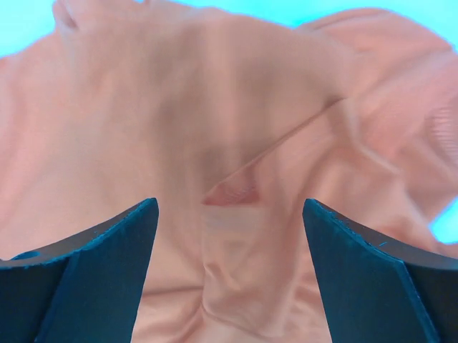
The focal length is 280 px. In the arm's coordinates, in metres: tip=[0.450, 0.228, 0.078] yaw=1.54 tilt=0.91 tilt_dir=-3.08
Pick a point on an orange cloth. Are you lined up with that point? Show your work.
Orange cloth: at (213, 112)
Going straight down, the gripper lands at: (239, 198)
Error right in the image ≈ -0.018 m
Error up in the image ≈ 0.061 m
Image right, in the arm's axes = (cos(yaw), sin(yaw)) = (cos(1.54), sin(1.54)) = (0.031, 1.000)
Image up, in the arm's axes = (-sin(yaw), cos(yaw)) = (-1.000, 0.031)
Move = error right × image right + error up × image up = -0.018 × (0.031, 1.000) + 0.061 × (-1.000, 0.031) = (-0.062, -0.016) m
Goal = tip + move = (0.450, 0.228) + (-0.062, -0.016) = (0.388, 0.212) m
Distance to move = √((-0.062)² + (-0.016)²) = 0.064 m
Lined up (within 0.02 m)? 0.064 ≥ 0.02, so no
